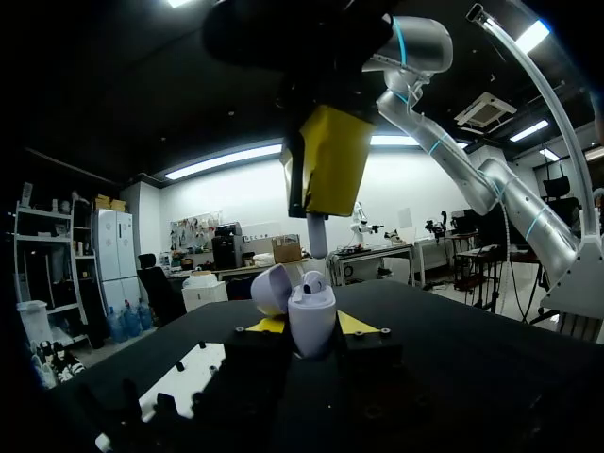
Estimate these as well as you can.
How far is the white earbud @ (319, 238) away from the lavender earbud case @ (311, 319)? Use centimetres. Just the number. 4
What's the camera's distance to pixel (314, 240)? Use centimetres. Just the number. 8
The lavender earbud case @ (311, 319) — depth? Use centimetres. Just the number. 8
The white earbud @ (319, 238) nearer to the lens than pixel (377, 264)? yep
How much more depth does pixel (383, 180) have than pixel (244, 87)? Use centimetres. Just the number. 108
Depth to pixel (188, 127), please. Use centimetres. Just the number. 260
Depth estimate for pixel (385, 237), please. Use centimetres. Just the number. 247
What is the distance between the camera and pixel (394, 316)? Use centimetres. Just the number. 34
